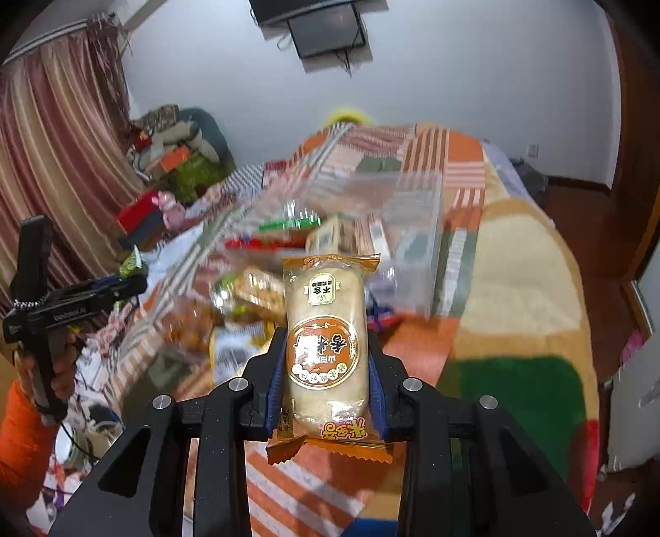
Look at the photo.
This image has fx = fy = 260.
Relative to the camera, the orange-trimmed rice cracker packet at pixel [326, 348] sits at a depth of 94 mm.
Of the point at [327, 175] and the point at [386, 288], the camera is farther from the point at [327, 175].
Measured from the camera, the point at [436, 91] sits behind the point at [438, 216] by 921 mm.
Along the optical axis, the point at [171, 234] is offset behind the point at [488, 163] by 513 mm.
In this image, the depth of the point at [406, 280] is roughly 204 mm.
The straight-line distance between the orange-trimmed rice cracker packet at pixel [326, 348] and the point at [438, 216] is 179 mm.
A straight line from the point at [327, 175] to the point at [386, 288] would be 460 mm long.
